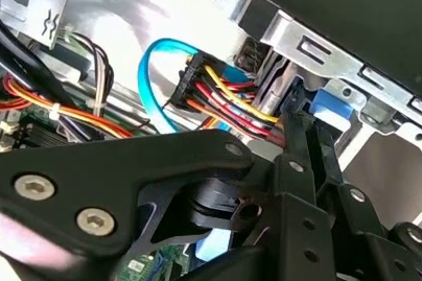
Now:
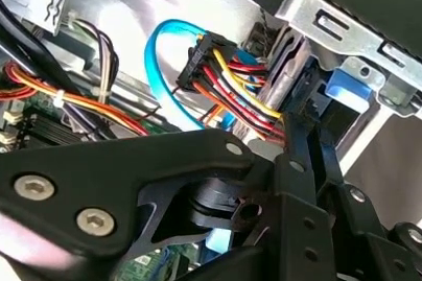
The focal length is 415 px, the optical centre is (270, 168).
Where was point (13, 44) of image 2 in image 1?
[10, 59]
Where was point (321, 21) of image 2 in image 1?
[304, 46]
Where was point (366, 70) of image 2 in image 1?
[348, 91]
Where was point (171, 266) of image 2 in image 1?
[164, 273]
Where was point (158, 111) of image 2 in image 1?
[151, 122]
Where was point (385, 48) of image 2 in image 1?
[365, 72]
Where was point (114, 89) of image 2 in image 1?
[109, 100]
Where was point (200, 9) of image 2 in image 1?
[193, 23]
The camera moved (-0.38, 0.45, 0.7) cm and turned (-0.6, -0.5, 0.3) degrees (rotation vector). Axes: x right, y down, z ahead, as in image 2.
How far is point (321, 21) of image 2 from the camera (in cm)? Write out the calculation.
In image 1: (304, 46)
Lens distortion: small
With the camera's turn undone = (304, 46) rotated by (0.6, 0.5, -0.3) degrees = (307, 41)
Shift in y = 41 - 21 = 20 px
Pixels from centre = 41 - 168 = -127 px
Depth = (focal length * move down - pixels from centre * move ahead) / shift = (415 * 0.45 - (-127) * 0.7) / 20 = (186.75 - (-88.9)) / 20 = 275.65 / 20 = 13.8 cm
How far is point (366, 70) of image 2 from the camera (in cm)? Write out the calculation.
In image 1: (348, 91)
Lens distortion: small
With the camera's turn undone = (348, 91) rotated by (0.6, 0.5, -0.3) degrees = (351, 86)
Shift in y = 86 - 70 = 16 px
Pixels from centre = 86 - 168 = -82 px
Depth = (focal length * move down - pixels from centre * move ahead) / shift = (415 * 0.45 - (-82) * 0.7) / 16 = (186.75 - (-57.4)) / 16 = 244.15 / 16 = 15.3 cm
